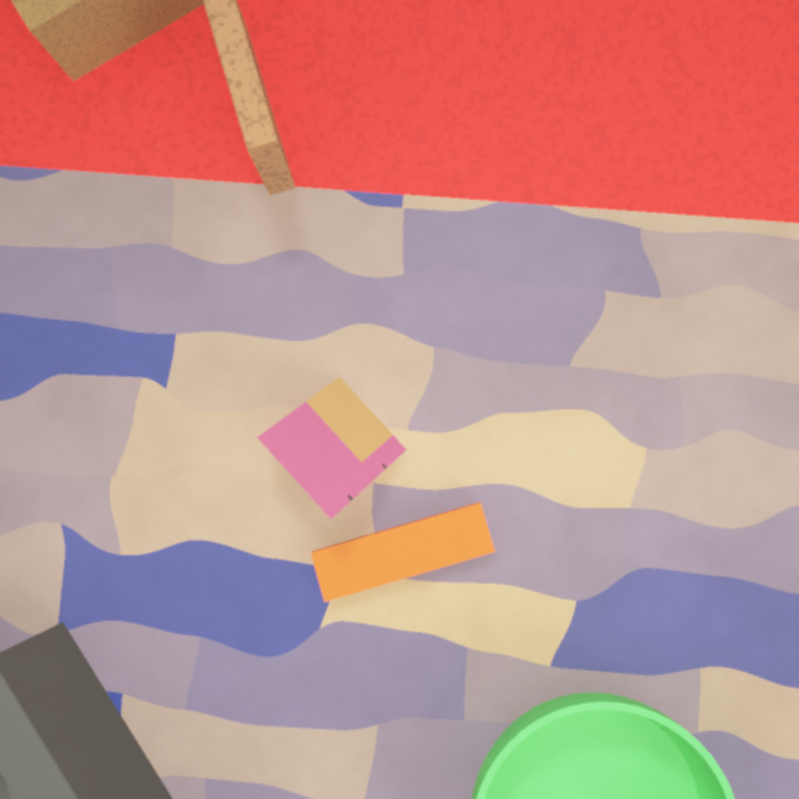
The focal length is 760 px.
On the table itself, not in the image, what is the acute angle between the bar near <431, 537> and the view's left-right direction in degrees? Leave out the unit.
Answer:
16
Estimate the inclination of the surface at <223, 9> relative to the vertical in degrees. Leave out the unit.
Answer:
90
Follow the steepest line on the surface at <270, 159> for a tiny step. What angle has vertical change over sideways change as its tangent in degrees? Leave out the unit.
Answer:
90
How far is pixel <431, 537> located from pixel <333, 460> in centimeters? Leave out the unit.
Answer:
5.9
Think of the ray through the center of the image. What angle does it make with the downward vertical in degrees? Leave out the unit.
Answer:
4
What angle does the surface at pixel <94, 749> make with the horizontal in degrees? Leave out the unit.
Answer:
90
